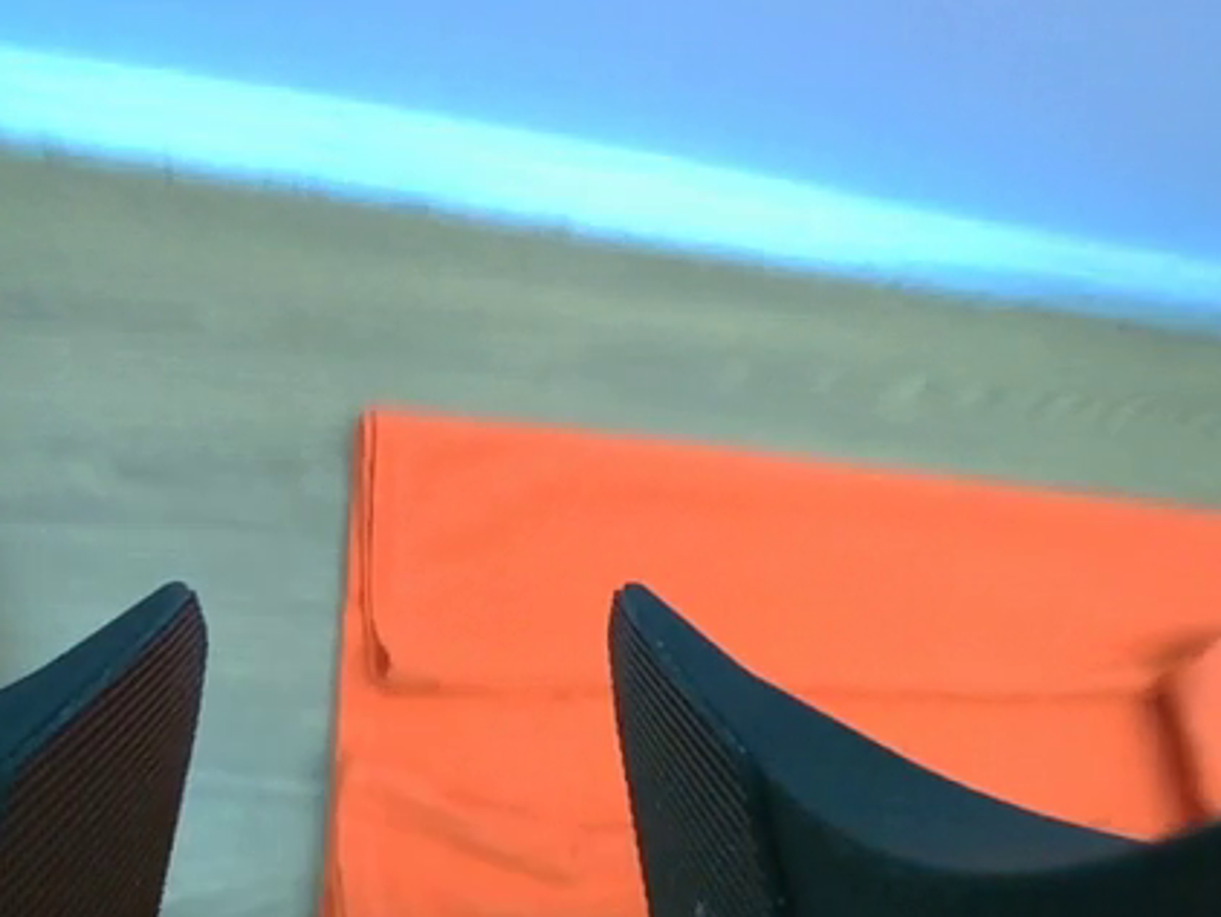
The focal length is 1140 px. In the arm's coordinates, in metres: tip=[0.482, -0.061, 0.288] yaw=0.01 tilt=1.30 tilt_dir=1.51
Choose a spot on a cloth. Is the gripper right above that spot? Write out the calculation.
Cloth: pixel (996, 629)
Going straight down, the gripper lands at: (243, 820)
Gap right in the image: about 0.328 m
Gap up in the image: about 0.087 m
Image right, in the arm's axes = (cos(yaw), sin(yaw)) = (cos(0.01), sin(0.01)) = (1.000, 0.010)
Image up, in the arm's axes = (-sin(yaw), cos(yaw)) = (-0.010, 1.000)
Move = gap right * image right + gap up * image up = 0.328 * (1.000, 0.010) + 0.087 * (-0.010, 1.000) = (0.327, 0.090) m
Target = tip + move = (0.482, -0.061) + (0.327, 0.090) = (0.809, 0.029) m
Length of the move = sqrt(0.327^2 + 0.090^2) = 0.339 m
Lined up (within 0.02 m)? 0.339 >= 0.02, so no
